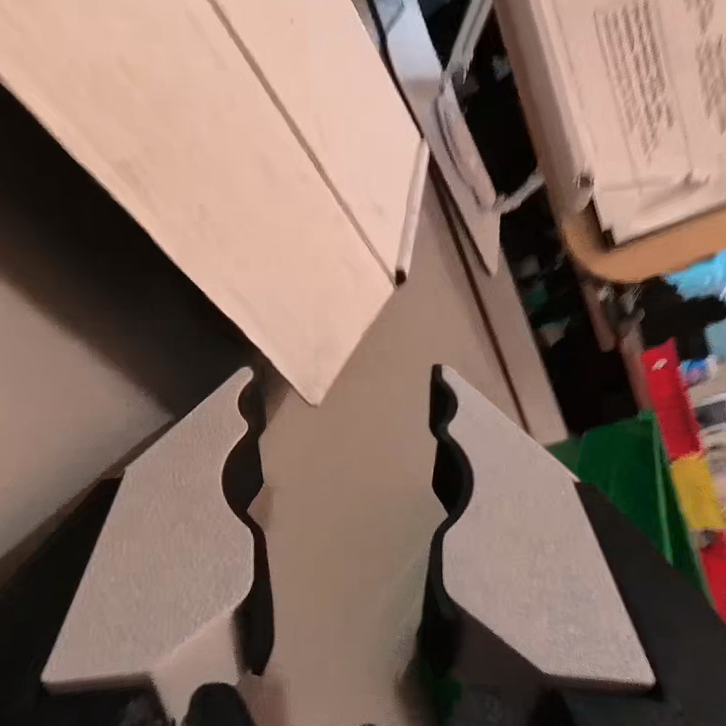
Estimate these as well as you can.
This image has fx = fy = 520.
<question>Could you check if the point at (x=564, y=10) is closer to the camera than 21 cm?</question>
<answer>no</answer>
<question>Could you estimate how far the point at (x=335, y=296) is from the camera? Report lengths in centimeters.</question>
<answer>Close to 15.4 cm.</answer>
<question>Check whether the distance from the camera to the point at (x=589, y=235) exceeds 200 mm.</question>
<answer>yes</answer>
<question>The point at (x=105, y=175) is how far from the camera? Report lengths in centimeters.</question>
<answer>Its depth is about 10.8 cm.</answer>
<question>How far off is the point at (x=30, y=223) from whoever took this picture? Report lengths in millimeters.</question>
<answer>129 mm.</answer>
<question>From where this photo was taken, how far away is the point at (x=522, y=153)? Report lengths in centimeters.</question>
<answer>Its depth is about 157.8 cm.</answer>
